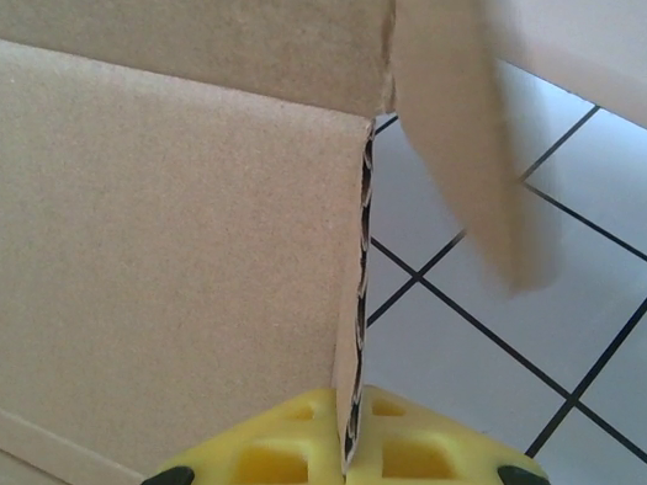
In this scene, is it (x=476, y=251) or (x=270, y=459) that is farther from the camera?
(x=476, y=251)

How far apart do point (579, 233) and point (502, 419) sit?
126mm

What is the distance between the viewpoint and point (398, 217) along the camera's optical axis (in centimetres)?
30.6

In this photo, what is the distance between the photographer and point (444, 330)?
0.26 m

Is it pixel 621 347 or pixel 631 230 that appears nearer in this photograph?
pixel 621 347

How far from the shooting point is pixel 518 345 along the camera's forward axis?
0.25m

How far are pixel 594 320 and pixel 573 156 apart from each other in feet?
0.40

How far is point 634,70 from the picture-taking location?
0.33 meters

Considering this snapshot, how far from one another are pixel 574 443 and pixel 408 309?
0.10 meters

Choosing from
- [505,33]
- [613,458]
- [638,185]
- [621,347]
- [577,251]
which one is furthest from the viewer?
[505,33]

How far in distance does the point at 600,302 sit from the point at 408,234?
0.11 meters

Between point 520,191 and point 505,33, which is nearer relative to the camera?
point 520,191

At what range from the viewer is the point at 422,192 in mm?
315

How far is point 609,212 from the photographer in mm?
294

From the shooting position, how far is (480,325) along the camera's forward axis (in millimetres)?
262

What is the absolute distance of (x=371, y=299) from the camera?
0.28 meters

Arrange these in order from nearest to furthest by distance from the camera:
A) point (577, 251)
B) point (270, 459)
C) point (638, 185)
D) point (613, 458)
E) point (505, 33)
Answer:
point (270, 459)
point (613, 458)
point (577, 251)
point (638, 185)
point (505, 33)

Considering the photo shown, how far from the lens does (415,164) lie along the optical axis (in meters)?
0.33

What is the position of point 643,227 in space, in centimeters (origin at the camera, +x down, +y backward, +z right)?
(-0.9, -28.6, 19.2)

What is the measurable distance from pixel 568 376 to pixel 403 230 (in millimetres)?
120

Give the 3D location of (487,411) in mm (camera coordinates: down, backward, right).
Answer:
(83, -236, 80)

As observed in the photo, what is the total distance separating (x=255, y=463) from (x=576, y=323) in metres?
0.24

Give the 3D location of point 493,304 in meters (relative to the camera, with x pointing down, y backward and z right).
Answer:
(0.034, -0.267, 0.094)
